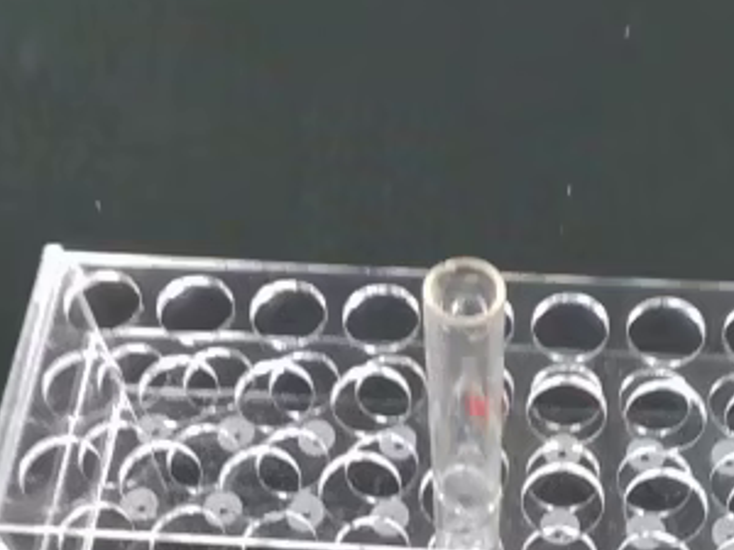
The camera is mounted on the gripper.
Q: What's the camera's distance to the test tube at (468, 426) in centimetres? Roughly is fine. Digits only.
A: 32
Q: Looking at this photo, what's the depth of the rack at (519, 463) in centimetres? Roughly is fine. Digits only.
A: 40
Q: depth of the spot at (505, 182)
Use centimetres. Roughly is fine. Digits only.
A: 49
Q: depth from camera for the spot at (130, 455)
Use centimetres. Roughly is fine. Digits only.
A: 43
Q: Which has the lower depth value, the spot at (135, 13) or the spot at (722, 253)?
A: spot at (722, 253)
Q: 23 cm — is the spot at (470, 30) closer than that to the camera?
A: No
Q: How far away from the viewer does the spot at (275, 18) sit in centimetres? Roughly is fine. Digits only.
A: 54
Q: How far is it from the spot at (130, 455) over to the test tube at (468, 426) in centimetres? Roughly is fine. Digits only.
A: 14
